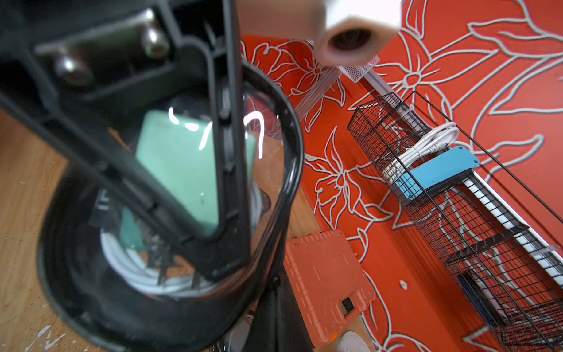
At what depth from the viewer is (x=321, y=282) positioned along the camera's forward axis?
461mm

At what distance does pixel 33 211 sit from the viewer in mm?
265

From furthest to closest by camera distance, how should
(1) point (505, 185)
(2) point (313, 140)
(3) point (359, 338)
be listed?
1. (2) point (313, 140)
2. (3) point (359, 338)
3. (1) point (505, 185)

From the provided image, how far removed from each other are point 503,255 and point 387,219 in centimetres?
22.0

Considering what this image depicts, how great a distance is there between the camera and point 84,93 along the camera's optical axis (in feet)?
0.174

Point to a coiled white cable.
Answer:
(138, 270)

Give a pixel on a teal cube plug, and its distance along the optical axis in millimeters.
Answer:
(186, 168), 66 millimeters

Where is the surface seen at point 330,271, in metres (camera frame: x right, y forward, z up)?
(0.116, 0.500, -0.210)

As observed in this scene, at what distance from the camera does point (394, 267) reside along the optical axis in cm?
55.7

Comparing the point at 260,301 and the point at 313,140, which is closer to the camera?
the point at 260,301

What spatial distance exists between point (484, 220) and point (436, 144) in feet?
0.580

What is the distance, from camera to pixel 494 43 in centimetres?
46.1

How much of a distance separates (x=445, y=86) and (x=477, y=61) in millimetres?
69

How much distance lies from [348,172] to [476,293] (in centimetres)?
39.3

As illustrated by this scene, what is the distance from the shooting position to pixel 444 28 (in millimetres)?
531

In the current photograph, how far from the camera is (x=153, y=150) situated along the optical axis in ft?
0.211

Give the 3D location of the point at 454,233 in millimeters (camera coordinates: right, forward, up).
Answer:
(391, 480, -120)

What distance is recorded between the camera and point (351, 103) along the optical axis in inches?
27.60

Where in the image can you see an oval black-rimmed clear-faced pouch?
(132, 318)

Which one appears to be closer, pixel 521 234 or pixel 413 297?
pixel 521 234
